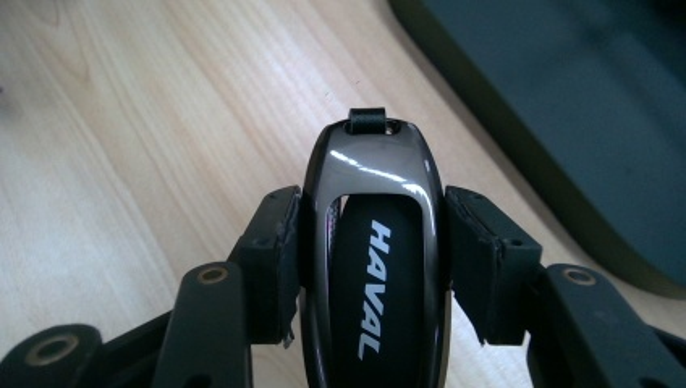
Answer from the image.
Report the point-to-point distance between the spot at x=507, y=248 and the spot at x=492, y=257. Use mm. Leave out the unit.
4
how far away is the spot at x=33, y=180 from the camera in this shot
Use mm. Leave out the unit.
178
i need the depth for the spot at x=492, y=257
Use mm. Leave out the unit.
70
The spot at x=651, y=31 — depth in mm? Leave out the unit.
210
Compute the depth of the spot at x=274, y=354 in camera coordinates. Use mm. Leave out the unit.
164
